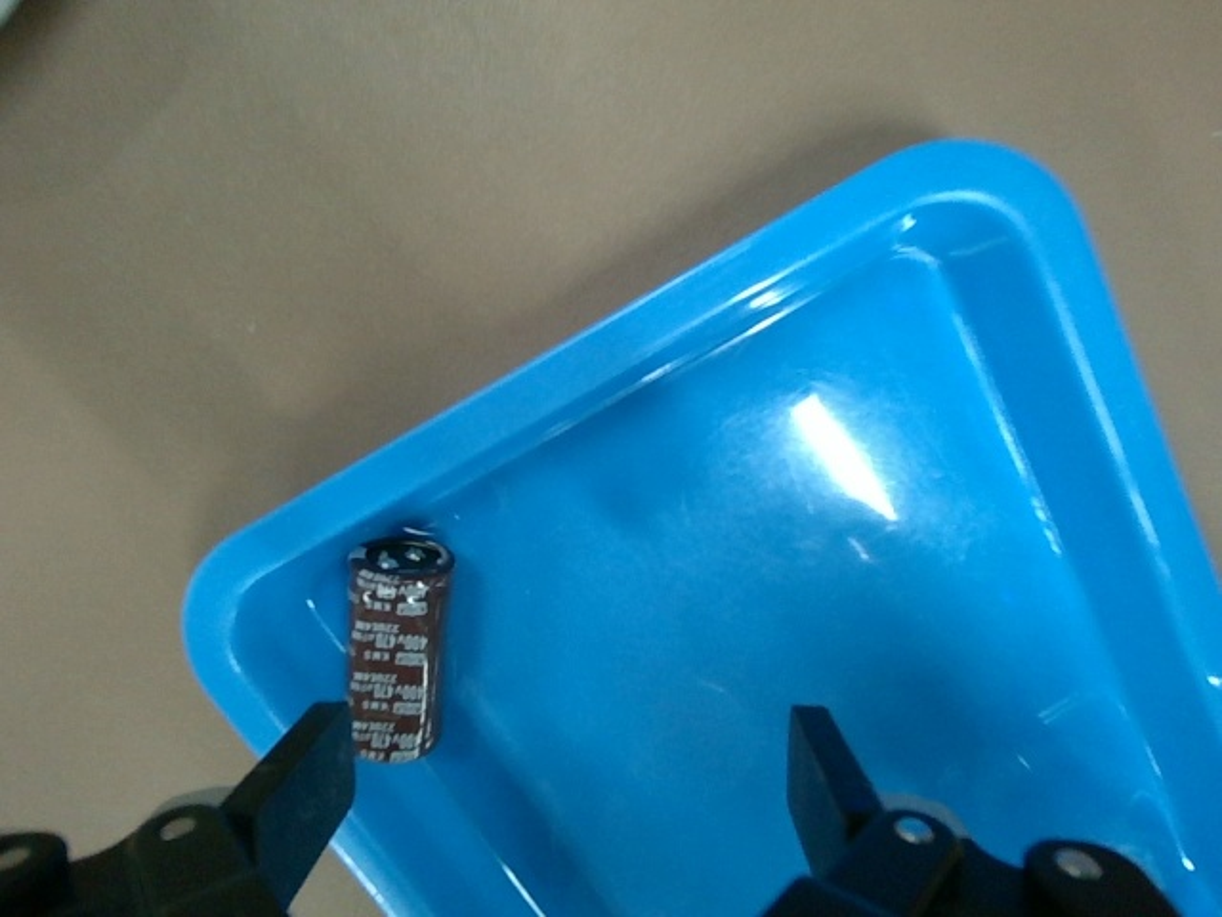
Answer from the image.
The longest visible dimension of the electrolytic capacitor is 0.067 m.
The real width of the electrolytic capacitor is roughly 0.026 m.
As far as I can tell, the electrolytic capacitor is 0.205 m from the camera.
